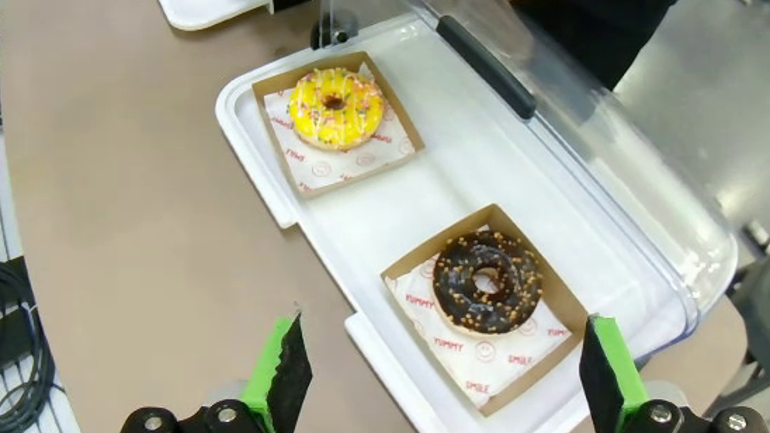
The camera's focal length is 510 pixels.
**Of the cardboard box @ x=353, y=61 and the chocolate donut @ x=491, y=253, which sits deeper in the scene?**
I'd go with the cardboard box.

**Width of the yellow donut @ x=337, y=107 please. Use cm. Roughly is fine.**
Looks like 9cm.

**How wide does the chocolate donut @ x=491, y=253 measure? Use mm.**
92mm wide.

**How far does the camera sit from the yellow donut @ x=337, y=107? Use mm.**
499mm or so.

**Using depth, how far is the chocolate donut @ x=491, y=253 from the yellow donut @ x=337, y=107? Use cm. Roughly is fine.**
That's roughly 21cm.

